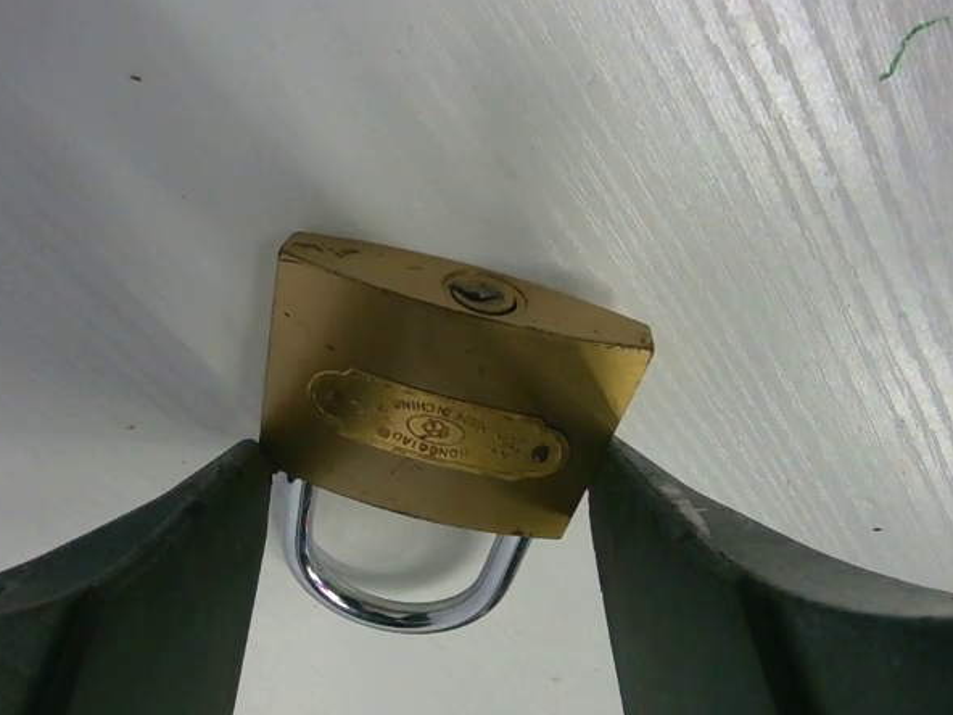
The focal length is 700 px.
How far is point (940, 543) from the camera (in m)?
0.17
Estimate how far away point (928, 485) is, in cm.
15.8
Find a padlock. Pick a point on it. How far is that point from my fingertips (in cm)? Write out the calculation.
Where the fingertips would meet: pixel (428, 445), depth ~ 14.9 cm
Padlock: pixel (453, 376), depth ~ 12.2 cm
Ahead = object depth - fingertip depth = 12.2 - 14.9 = -2.7 cm
Right of the fingertips ~ 0.5 cm
Down from the fingertips ~ -1.5 cm
Distance = sqrt(ahead**2 + right**2 + down**2) = sqrt((-2.7)**2 + 0.5**2 + (-1.5)**2) = 3.1 cm
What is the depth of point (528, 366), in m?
0.12
